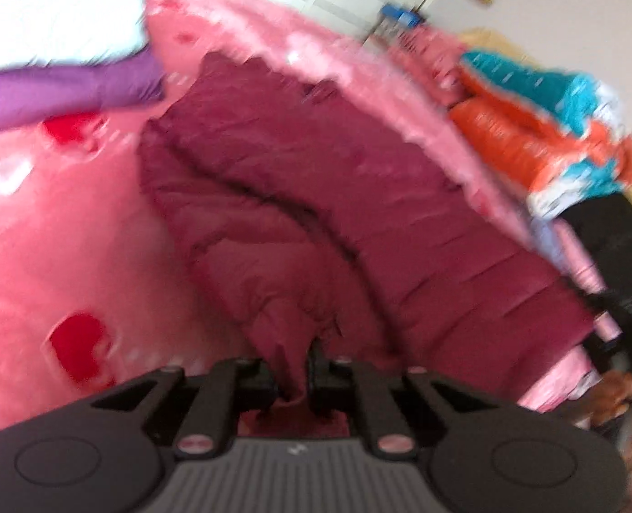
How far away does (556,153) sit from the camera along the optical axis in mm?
714

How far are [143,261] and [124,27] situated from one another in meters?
0.241

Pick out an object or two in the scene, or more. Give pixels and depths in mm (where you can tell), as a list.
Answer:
- purple quilt [36, 97]: 211 mm
- white duvet [40, 15]
- pink bed cover [40, 242]: 191 mm

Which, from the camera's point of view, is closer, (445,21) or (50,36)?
(50,36)

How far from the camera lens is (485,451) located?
53 millimetres

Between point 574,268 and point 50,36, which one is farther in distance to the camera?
point 574,268

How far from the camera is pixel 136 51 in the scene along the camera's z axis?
0.892 feet

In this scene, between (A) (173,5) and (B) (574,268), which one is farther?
(B) (574,268)

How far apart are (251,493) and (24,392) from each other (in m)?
0.188

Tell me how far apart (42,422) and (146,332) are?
0.531ft

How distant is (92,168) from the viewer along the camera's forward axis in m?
0.252

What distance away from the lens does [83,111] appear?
26.9 cm

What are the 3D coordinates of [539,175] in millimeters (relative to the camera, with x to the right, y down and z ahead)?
(590, -214, 732)

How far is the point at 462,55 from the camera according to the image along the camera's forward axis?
1069 mm

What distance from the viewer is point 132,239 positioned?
0.783ft

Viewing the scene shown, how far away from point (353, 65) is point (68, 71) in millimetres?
881

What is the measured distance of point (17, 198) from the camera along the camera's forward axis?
193 mm

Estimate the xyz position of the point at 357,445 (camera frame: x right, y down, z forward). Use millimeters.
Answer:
(9, 38, 60)
